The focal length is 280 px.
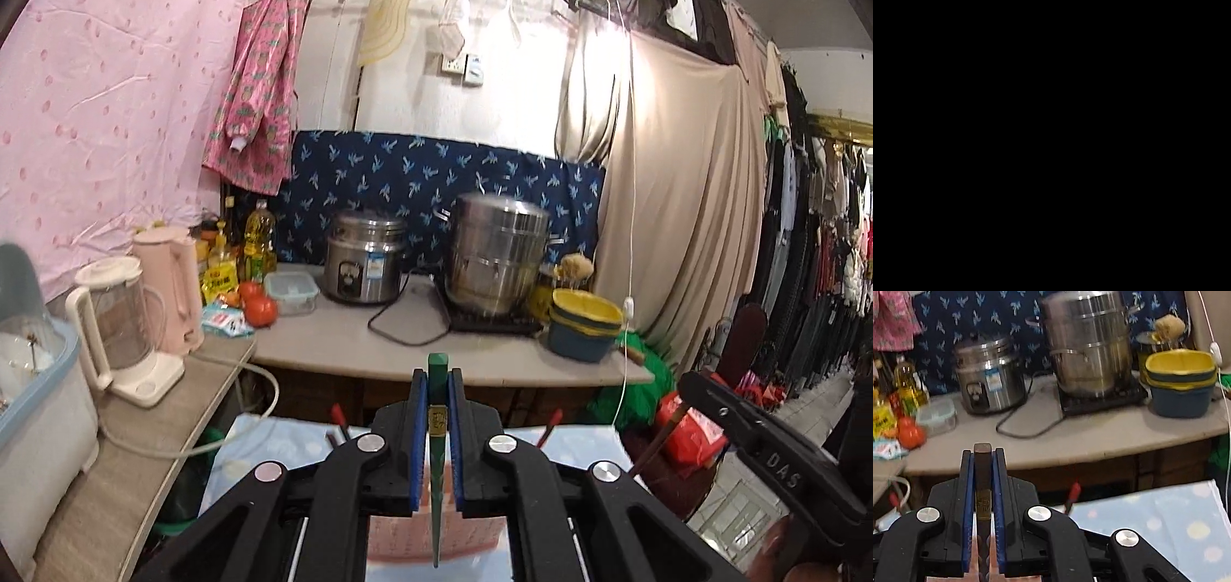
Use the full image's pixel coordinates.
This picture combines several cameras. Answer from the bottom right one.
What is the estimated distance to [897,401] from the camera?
100.6 centimetres

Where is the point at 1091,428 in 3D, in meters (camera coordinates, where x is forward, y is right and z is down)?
(0.813, 0.114, -0.021)

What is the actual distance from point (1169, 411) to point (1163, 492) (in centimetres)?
28.3

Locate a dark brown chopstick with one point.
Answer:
[984, 576]

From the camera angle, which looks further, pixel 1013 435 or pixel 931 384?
pixel 931 384

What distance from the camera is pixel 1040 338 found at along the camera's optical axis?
3.800ft

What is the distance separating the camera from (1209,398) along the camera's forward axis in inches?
27.83

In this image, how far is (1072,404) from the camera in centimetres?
88.4

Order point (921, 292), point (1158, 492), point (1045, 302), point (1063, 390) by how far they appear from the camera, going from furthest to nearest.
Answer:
1. point (921, 292)
2. point (1063, 390)
3. point (1045, 302)
4. point (1158, 492)

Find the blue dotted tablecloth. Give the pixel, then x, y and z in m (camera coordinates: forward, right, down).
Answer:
[1193, 531], at (0.459, 0.268, 0.180)

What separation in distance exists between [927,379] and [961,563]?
137.9 cm

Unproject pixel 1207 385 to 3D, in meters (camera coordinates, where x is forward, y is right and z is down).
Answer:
(0.670, 0.426, -0.112)

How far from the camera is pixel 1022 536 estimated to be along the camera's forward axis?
0.252 feet

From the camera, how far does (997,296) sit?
1043mm

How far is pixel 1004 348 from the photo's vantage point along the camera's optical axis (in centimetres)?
93.8

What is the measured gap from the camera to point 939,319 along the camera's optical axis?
109.4 centimetres

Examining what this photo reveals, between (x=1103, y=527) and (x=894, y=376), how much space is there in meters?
0.936

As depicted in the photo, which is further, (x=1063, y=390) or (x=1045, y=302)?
(x=1063, y=390)

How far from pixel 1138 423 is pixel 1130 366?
0.207 meters
